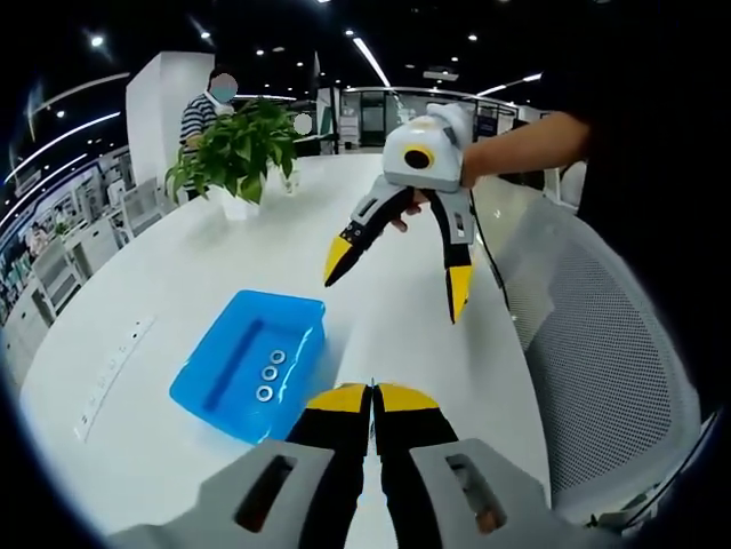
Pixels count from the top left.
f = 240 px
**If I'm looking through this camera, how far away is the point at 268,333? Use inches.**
11.2 inches.

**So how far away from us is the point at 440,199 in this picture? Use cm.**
22.2 centimeters.

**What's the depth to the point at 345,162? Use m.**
1.274 meters.

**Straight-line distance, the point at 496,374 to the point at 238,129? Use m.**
0.715 meters.

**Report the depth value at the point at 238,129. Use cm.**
46.1 centimeters.

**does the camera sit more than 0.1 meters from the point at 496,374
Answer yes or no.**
Yes.

